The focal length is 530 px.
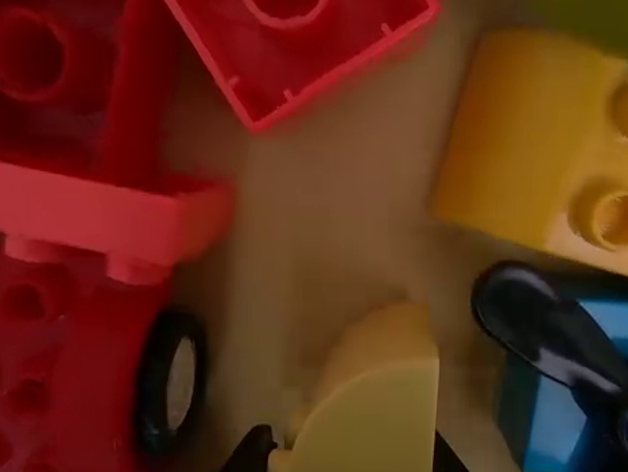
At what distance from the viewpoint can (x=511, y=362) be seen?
0.328 feet

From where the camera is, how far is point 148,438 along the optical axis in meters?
0.091

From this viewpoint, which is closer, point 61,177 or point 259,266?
point 61,177

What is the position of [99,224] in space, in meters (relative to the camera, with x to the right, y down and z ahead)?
(-0.031, -0.002, 0.078)

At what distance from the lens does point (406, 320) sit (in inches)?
3.48

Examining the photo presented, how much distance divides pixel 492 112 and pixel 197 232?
0.171 ft

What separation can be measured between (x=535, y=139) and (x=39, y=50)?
0.078 m

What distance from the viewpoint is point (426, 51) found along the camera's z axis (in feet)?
0.321

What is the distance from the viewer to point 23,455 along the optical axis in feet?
0.300

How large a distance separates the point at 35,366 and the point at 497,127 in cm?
8.6

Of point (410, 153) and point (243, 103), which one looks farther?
point (410, 153)

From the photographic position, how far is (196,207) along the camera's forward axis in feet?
0.273

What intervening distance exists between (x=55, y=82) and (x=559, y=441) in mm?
103

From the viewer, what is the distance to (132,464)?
3.55 inches

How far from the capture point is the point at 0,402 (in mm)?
89

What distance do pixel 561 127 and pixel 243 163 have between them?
0.189 ft

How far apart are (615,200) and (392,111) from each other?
4.2cm

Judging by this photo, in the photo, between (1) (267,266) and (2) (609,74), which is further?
(1) (267,266)

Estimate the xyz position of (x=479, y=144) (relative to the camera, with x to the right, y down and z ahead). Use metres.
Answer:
(0.028, -0.015, 0.088)

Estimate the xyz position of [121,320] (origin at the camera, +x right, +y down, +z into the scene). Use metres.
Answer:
(-0.031, 0.014, 0.086)

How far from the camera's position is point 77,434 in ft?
0.282
